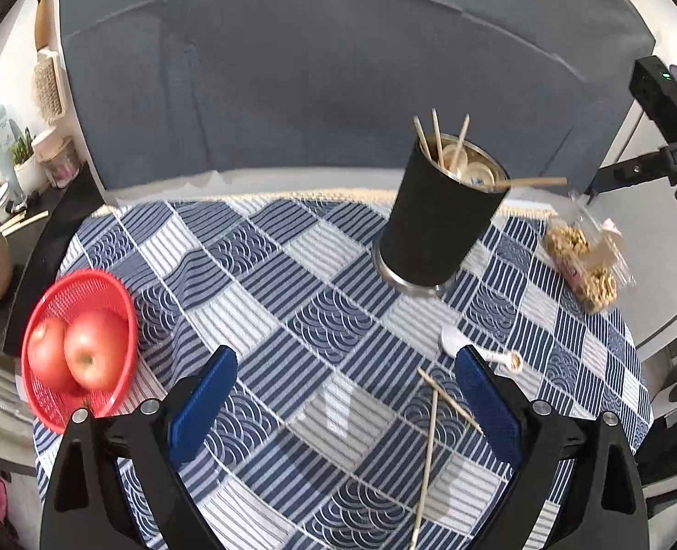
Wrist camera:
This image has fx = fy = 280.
distance camera the blue checked tablecloth near (263,293)
[m] Reply in plain English.
=> Roughly 0.314 meters.
Does the white spoon near (456,339) appear closer to the camera than the spot at pixel (308,191) in this picture? Return a boolean.
=> True
what is distance between the grey sofa near (327,77) and the white spoon near (456,339)
[m] Reply in plain English.
=> Roughly 0.378 meters in a straight line.
Please report the distance between the lens and the black cup near (438,229). [m] Reply in plain English.
=> That's 0.263 meters.
What's the z-distance of the spot at pixel (512,302) from the camera (m)? Reply in plain English.
=> 0.352 meters, roughly.
Find the distance between the grey sofa near (327,77) and the camera. [m] Reply in plain English.
=> Its depth is about 0.325 meters.
Which would the camera see as farther away: the spot at pixel (312,148) or the spot at pixel (167,100)? Reply in plain English.
=> The spot at pixel (312,148), it's more distant.
